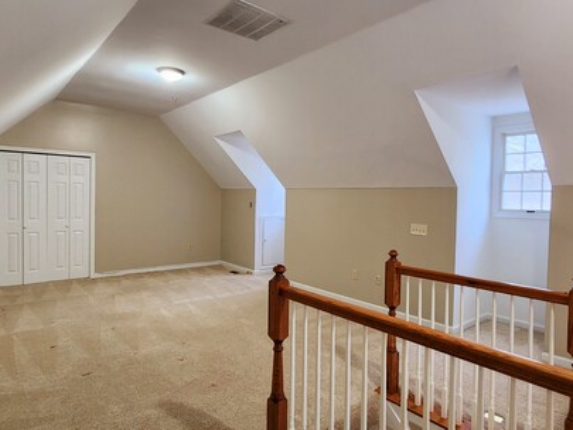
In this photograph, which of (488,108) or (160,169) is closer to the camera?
(488,108)

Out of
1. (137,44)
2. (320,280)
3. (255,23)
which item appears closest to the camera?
(255,23)

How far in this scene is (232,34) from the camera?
125 inches

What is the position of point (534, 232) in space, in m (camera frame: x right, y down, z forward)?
(2.47, 0.18, 3.75)

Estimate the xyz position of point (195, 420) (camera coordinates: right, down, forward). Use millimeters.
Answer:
(-524, 1213, 2395)

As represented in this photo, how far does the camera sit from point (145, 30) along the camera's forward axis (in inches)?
125

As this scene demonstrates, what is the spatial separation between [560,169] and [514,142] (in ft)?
3.87

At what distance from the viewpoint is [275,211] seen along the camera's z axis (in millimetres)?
6889

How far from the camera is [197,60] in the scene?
3800 millimetres

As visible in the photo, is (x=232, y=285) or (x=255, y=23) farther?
(x=232, y=285)

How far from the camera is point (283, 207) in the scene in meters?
7.08

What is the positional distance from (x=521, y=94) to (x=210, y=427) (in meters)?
3.39

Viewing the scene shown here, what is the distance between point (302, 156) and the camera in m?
4.96

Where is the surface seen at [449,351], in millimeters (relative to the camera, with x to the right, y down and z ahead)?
(524, 438, 1232)

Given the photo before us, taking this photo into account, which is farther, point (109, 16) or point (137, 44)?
point (137, 44)

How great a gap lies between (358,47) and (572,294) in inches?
90.7

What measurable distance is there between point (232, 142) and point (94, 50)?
2.78 meters

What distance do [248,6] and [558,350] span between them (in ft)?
11.5

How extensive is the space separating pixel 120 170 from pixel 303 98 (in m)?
3.75

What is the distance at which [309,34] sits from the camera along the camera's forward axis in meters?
3.04

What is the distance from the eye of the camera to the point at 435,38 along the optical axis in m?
2.65

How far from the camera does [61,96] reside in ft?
18.6

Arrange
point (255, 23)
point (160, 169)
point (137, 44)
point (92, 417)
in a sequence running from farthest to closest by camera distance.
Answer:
point (160, 169) → point (137, 44) → point (255, 23) → point (92, 417)
